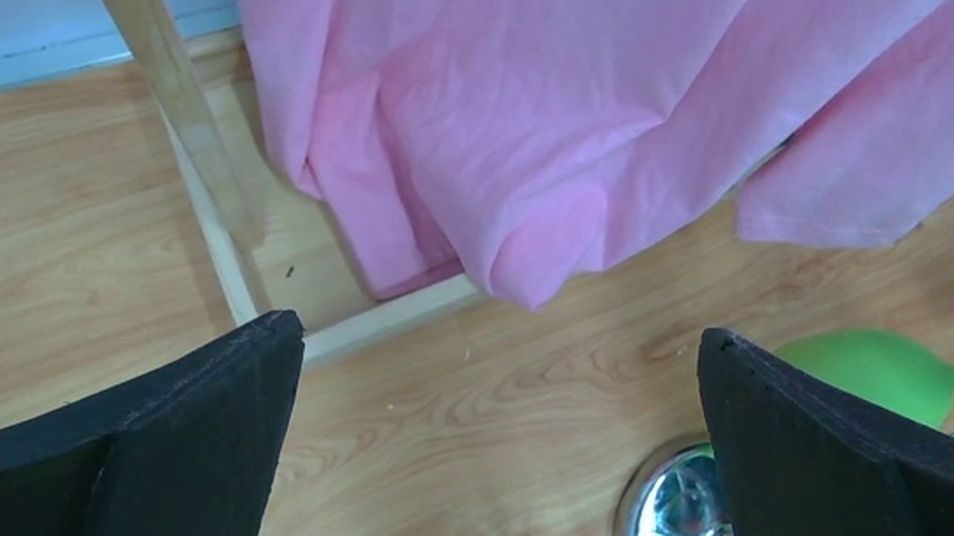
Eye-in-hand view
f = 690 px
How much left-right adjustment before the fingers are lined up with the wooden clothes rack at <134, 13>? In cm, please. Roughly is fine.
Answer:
Roughly 12 centimetres left for the wooden clothes rack at <134, 13>.
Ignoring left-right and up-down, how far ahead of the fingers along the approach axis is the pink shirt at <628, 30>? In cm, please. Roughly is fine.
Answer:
That'd be 23 centimetres.
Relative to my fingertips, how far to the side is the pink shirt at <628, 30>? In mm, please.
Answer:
About 62 millimetres right.
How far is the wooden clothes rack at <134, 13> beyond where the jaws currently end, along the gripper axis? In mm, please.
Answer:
It's 116 millimetres.
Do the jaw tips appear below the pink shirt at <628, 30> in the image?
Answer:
Yes.
